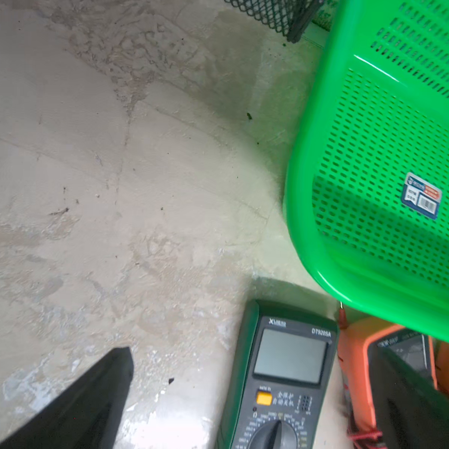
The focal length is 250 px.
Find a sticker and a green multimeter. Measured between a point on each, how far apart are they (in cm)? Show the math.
Sticker: at (422, 195), depth ≈ 28.2 cm
Green multimeter: at (284, 354), depth ≈ 20.8 cm
Offset across the image ≈ 20.9 cm
Depth offset = 28.2 - 20.8 = 7.4 cm
Distance = √(offset across the image² + depth offset²) = √(20.9² + 7.4²) = 22.2 cm
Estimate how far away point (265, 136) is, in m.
0.239
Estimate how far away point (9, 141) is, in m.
0.183
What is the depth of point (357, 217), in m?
0.254
